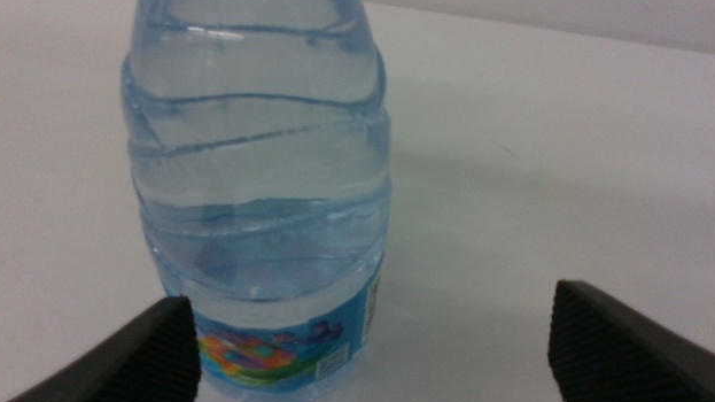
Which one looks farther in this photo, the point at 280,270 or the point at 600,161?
the point at 600,161

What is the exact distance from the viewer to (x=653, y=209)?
0.830 feet

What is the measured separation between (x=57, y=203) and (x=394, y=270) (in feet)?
0.484

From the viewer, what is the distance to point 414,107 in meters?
0.296

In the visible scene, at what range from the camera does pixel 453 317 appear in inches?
7.91

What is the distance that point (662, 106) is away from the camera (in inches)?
12.48

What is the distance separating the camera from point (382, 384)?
18.0 centimetres

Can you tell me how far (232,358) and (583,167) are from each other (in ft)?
0.687

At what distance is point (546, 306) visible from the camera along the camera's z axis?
0.209 metres

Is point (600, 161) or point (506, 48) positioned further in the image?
point (506, 48)

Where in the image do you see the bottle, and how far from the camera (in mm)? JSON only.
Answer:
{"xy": [264, 190], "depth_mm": 239}

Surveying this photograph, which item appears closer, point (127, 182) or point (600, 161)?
point (127, 182)

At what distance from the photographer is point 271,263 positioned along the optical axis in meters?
0.212

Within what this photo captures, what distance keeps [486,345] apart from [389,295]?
40 mm

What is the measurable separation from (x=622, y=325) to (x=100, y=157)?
0.231 m

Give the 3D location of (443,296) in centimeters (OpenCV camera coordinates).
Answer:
(3.4, 3.8, 20.7)

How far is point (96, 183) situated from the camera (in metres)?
0.234

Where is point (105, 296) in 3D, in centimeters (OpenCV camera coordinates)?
(-9.5, 3.6, 19.4)
